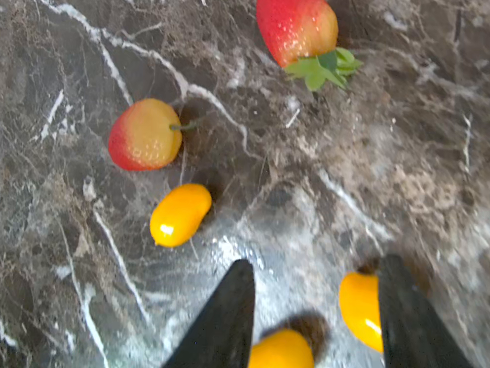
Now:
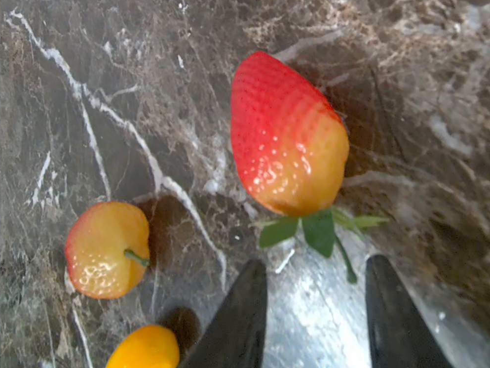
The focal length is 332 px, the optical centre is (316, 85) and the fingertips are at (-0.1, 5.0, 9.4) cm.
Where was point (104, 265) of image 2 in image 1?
[153, 138]
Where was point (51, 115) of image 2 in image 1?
[64, 59]
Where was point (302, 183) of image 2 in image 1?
[315, 39]
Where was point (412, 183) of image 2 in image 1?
[375, 51]
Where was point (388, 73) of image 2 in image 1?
out of view
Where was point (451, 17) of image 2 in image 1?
out of view
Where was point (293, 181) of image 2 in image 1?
[309, 40]
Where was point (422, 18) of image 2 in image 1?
out of view
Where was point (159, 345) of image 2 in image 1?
[197, 191]
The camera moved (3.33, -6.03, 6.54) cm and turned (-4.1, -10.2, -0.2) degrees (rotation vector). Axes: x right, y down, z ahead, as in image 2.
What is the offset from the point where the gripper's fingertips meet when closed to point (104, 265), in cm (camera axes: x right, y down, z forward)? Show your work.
Match in image 1: (153, 138)
Lens distortion: small
Without the rotation = (153, 138) rotated by (4.1, 10.2, 0.2) degrees = (222, 111)
Disparity in y = 111 − 265 = -154 px
Pixels from centre = 111 − 85 = 26 px
Depth = (focal length × move down − pixels from centre × move ahead) / disparity = (332 × (-6.03) − 26 × 6.54) / (-154) = (-2001.96 − 170.04) / (-154) = -2172 / (-154) = 14.1 cm
Right of the camera ≈ -9.0 cm
Down from the camera ≈ 7.2 cm
Offset = (right, down, depth) − fingertips = (-9.0, 7.2, 14.1) − (-0.1, 5.0, 9.4) = (-8.9, 2.2, 4.7) cm
If I closed now, would that point be between the fingertips? no
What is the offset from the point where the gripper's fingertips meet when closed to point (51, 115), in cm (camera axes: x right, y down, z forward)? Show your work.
Match in image 1: (64, 59)
Lens distortion: small
Without the rotation = (64, 59) rotated by (4.1, 10.2, 0.2) degrees = (145, 38)
Disparity in x = 145 − 51 = 94 px
Pixels from centre = 145 − 316 = -171 px
Depth = (focal length × move right − pixels from centre × move ahead) / disparity = (332 × 3.33 − (-171) × 6.54) / 94 = (1105.56 − (-1118.34)) / 94 = 2223.9 / 94 = 23.7 cm
Right of the camera ≈ -19.0 cm
Down from the camera ≈ 2.0 cm
Offset = (right, down, depth) − fingertips = (-19.0, 2.0, 23.7) − (-0.1, 5.0, 9.4) = (-18.9, -3.0, 14.3) cm
If I closed now, would that point be between the fingertips? no
